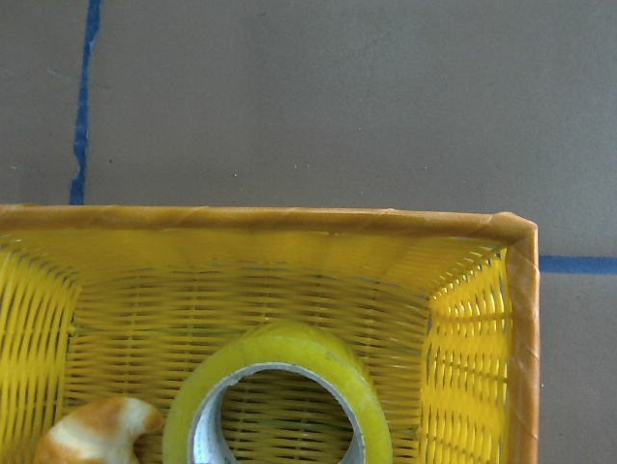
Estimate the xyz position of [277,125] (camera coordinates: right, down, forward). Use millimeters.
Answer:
(-20, -68, 286)

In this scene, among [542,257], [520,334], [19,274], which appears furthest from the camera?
[542,257]

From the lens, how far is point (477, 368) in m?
0.222

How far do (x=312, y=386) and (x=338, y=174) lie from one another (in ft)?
0.419

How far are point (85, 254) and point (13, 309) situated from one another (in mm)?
47

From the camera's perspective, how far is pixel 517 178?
27.1 cm

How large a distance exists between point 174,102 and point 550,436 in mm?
307

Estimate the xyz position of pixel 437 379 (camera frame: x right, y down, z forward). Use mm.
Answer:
(72, 82, 248)

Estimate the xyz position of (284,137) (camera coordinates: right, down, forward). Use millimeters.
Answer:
(-15, -61, 285)

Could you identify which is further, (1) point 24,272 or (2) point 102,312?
(2) point 102,312

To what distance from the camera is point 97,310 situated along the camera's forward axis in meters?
0.271

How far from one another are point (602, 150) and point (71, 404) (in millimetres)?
352

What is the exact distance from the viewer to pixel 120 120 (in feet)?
0.969

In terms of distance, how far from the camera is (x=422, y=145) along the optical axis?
27.7 centimetres

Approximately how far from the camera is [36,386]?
0.252 metres

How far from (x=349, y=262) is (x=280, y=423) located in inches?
4.02

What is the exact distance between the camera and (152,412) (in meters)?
0.248

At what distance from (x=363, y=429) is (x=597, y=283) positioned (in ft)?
0.544

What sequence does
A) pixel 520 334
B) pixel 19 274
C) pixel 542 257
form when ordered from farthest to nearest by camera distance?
pixel 542 257, pixel 19 274, pixel 520 334

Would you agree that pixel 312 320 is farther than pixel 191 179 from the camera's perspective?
No

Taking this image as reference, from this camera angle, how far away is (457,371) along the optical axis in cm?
23.6

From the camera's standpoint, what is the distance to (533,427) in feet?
0.639
